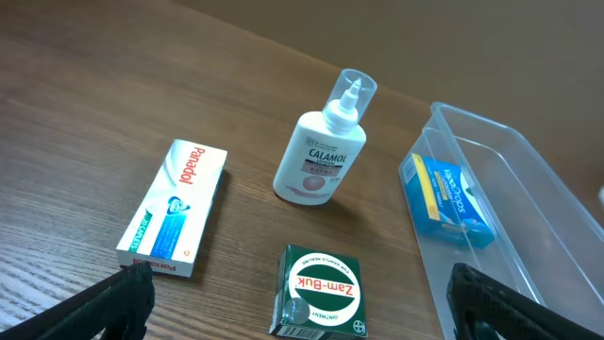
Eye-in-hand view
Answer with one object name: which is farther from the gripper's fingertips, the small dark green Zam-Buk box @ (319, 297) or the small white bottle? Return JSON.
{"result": "small white bottle"}
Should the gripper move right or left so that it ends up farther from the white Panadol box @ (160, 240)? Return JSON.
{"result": "right"}
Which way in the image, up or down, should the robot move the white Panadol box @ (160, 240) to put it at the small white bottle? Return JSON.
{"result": "up"}
